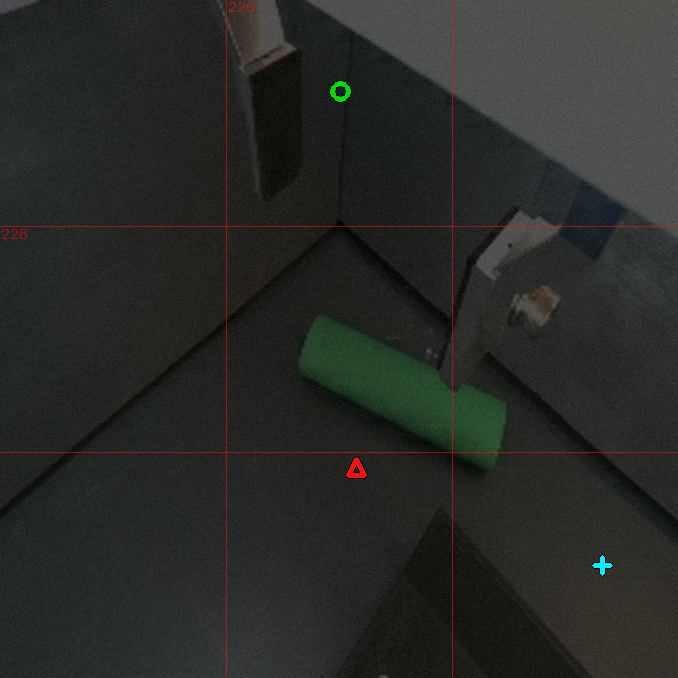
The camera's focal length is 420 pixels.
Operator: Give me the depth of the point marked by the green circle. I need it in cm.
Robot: The camera sees the point marked by the green circle at a depth of 40.5 cm.
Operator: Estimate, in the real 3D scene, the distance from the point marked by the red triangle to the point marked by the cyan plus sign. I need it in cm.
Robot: The distance of the point marked by the red triangle from the point marked by the cyan plus sign is about 16.8 cm.
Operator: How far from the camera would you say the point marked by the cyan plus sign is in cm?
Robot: Relative to the camera, the point marked by the cyan plus sign sits at a depth of 27.0 cm.
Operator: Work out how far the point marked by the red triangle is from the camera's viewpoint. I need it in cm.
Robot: The z-distance from the camera to the point marked by the red triangle is 30.1 cm.
